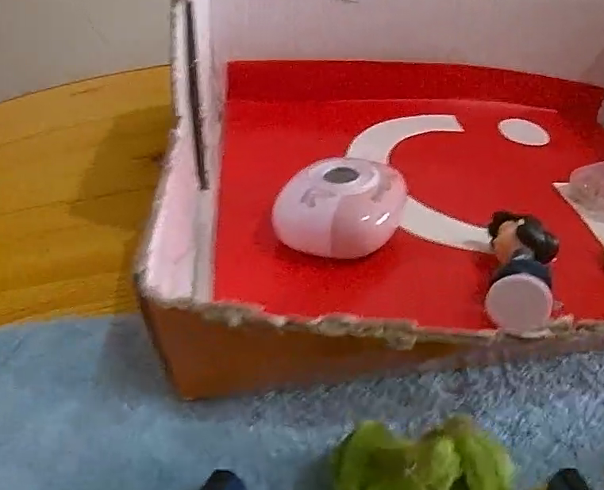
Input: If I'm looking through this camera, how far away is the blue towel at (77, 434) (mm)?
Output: I'd say 133 millimeters.
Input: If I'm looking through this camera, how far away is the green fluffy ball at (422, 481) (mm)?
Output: I'd say 96 millimeters.
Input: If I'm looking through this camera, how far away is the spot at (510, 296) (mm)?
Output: I'd say 143 millimeters.
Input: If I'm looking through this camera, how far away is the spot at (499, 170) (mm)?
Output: I'd say 241 millimeters.
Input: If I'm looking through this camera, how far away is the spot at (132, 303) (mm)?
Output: I'd say 180 millimeters.
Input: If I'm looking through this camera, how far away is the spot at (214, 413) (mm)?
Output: I'd say 138 millimeters.
